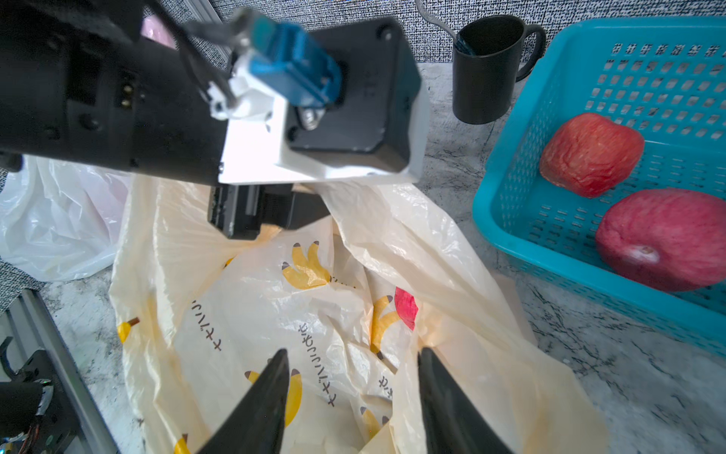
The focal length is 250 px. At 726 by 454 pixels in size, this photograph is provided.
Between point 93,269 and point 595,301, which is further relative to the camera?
point 93,269

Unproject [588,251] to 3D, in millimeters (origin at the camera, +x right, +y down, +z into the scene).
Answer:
(236, 30, 254)

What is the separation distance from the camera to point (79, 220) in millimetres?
458

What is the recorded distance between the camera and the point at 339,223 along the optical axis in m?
0.159

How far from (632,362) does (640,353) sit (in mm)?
10

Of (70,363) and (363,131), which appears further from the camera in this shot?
(70,363)

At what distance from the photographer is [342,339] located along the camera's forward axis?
229 mm

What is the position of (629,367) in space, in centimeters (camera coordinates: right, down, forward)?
(22.9, 11.4, 21.0)

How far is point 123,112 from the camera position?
99 millimetres

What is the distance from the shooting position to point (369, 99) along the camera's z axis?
0.068 m

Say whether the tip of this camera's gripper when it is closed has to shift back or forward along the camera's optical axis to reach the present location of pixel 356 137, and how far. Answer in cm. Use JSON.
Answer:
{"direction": "back", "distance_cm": 2.7}

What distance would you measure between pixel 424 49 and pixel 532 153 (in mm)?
351

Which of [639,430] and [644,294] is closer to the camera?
[644,294]

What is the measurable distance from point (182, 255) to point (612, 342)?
0.358 metres

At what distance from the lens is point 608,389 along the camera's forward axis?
0.208 meters

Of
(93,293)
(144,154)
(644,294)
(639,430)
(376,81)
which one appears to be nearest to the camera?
(376,81)

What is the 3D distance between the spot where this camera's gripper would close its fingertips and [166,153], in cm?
11.4

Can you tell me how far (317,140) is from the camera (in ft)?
0.241

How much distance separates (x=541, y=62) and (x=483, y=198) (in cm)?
16.4

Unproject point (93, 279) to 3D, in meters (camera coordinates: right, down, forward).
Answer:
(-0.507, 0.109, 0.495)

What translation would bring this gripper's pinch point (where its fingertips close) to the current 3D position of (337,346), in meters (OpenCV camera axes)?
(-0.015, 0.055, 0.132)

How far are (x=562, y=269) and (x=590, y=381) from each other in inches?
4.78

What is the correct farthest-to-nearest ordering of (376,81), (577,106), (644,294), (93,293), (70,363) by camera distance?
1. (93,293)
2. (70,363)
3. (577,106)
4. (644,294)
5. (376,81)

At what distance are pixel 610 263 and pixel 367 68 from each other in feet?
0.920

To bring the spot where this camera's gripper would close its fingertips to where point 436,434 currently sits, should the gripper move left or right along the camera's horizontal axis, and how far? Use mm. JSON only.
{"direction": "right", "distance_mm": 25}

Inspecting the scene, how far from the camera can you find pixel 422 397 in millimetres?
93

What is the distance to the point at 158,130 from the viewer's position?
0.347 ft
